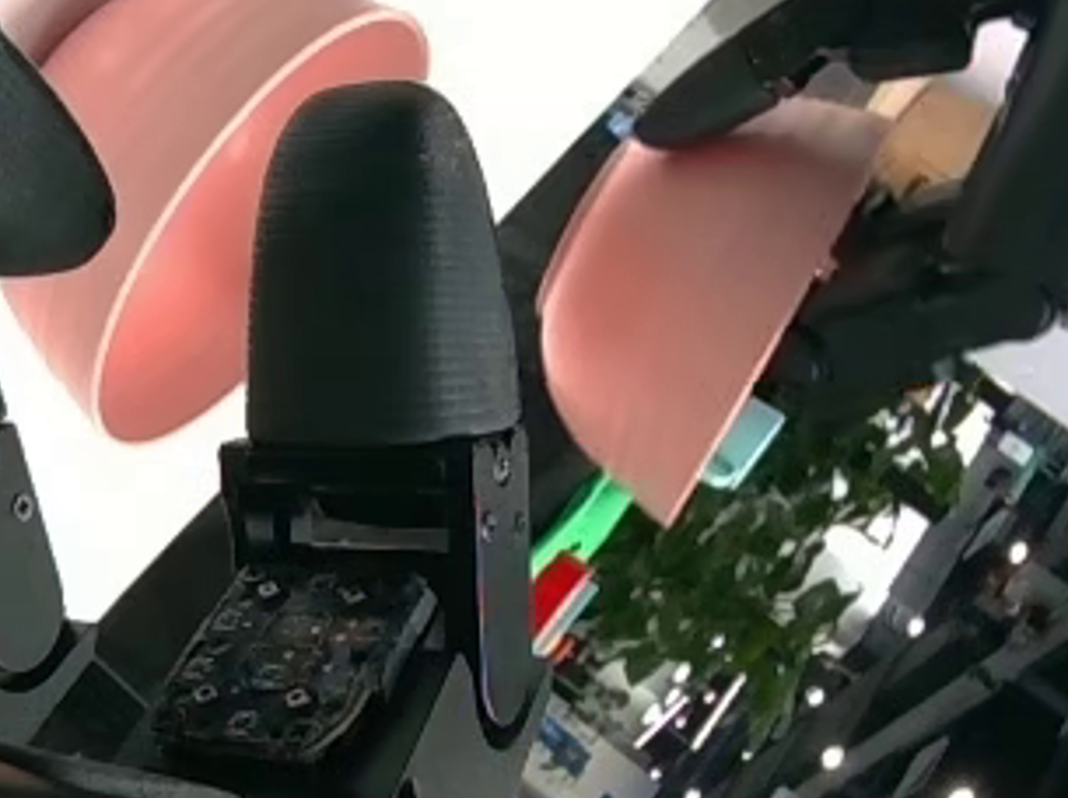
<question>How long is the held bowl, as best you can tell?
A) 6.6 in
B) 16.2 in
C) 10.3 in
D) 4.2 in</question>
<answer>D</answer>
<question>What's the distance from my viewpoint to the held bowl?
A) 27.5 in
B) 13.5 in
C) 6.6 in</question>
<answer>B</answer>
